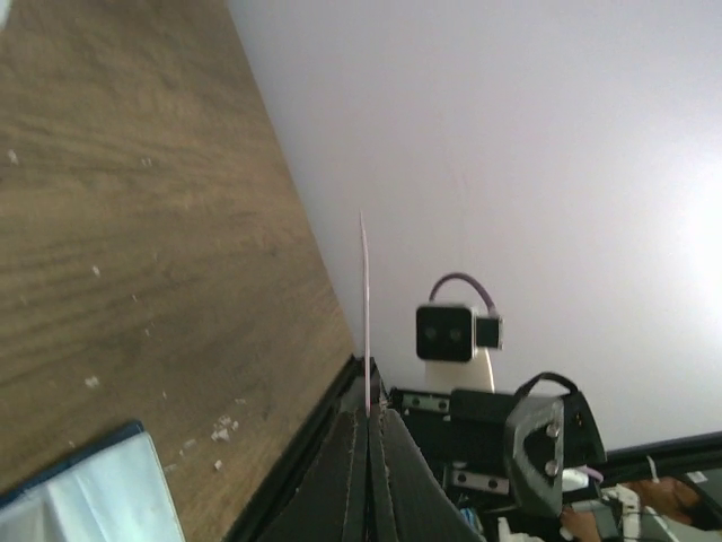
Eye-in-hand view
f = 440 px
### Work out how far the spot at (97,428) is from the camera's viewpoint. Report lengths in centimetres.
27 centimeters

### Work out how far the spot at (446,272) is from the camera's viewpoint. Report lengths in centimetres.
75 centimeters

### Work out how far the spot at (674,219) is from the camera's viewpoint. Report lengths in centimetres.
65 centimeters

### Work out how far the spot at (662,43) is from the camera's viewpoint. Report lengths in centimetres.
61 centimeters

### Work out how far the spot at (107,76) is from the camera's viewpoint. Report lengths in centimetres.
38 centimeters

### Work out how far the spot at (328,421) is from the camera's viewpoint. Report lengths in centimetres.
57 centimeters

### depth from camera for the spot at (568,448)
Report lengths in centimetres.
33 centimeters

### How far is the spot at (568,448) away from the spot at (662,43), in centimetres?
60 centimeters

